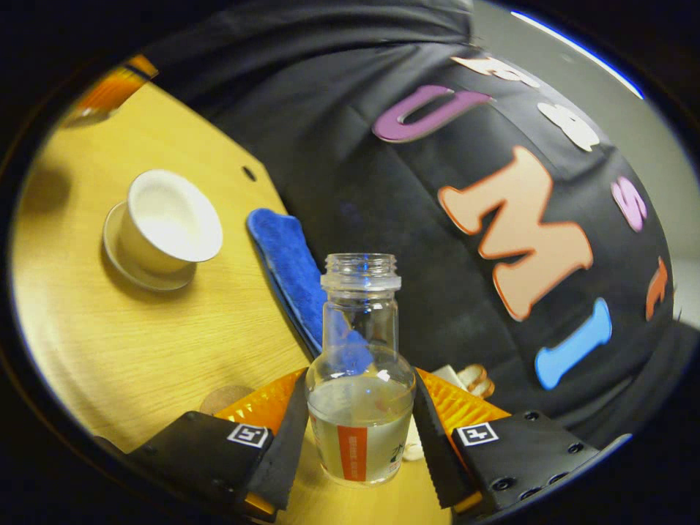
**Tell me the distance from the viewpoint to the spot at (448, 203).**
About 44.5 cm.

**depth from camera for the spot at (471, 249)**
About 43.3 cm.

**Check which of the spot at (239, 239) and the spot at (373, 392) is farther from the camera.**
The spot at (239, 239).

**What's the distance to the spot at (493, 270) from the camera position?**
About 41.8 cm.

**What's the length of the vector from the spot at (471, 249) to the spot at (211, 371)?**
About 48.7 cm.

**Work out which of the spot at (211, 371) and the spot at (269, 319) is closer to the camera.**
The spot at (211, 371).

